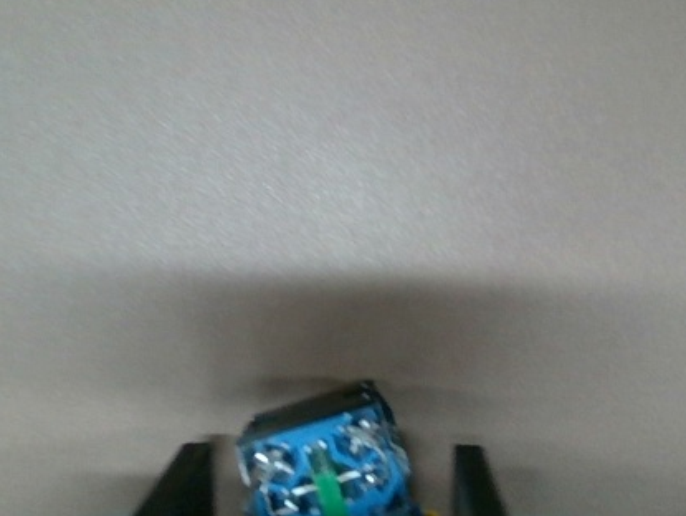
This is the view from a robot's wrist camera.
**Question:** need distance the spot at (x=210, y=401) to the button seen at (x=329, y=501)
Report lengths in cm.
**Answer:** 4.7 cm.

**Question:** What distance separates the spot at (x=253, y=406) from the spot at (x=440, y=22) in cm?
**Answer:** 11.5 cm.

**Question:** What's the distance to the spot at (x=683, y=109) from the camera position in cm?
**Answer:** 17.2 cm.

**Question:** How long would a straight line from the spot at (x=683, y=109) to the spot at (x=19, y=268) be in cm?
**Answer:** 18.6 cm.

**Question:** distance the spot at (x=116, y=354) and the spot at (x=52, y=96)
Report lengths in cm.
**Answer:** 7.1 cm.

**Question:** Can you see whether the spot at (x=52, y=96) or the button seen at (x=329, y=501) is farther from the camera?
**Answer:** The spot at (x=52, y=96).

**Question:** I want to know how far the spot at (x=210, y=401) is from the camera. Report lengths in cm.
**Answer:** 17.5 cm.

